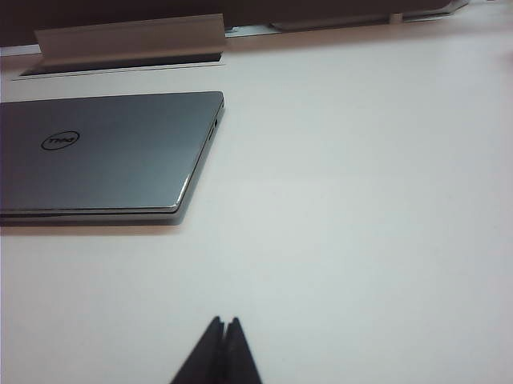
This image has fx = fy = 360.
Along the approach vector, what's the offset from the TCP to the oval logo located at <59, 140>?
30.1cm.
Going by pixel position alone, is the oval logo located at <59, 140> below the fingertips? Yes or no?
No.
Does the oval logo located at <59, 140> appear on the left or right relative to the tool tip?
Left.
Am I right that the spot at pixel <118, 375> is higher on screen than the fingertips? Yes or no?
No.
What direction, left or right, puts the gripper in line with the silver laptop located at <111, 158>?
Left.
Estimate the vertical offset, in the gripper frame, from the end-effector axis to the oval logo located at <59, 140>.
Down: 8.0cm.
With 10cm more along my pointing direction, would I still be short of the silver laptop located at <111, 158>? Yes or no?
Yes.
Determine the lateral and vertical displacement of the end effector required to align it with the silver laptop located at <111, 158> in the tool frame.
Left: 14.4cm, then down: 7.8cm.
